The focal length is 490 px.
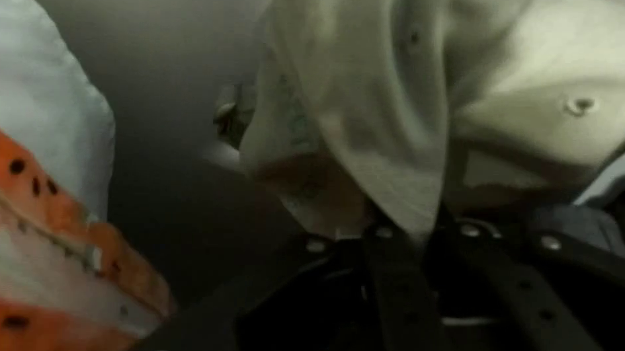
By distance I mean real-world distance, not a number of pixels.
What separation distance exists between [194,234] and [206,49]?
14.5cm

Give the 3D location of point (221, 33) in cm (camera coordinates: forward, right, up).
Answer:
(21.8, -4.1, 6.5)

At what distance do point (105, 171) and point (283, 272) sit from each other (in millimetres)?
164

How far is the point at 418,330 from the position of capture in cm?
8.6

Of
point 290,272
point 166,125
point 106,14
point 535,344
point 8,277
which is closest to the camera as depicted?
point 535,344

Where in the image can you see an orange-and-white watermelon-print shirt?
(38, 312)

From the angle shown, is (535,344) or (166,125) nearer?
(535,344)

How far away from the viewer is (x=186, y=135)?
26.5 cm

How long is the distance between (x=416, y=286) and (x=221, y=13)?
6.25 inches

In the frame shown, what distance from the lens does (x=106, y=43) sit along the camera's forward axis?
227mm

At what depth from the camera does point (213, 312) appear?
98 mm

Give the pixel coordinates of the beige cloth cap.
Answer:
(473, 68)

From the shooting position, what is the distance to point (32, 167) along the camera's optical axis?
16.3cm

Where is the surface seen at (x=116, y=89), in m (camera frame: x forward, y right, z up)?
(0.245, -0.100, 0.044)

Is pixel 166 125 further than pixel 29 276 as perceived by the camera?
Yes

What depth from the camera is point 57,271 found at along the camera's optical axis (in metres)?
0.157

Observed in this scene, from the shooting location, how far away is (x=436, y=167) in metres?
0.122

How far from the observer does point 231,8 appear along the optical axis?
0.209 metres

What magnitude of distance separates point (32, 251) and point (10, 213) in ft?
0.044
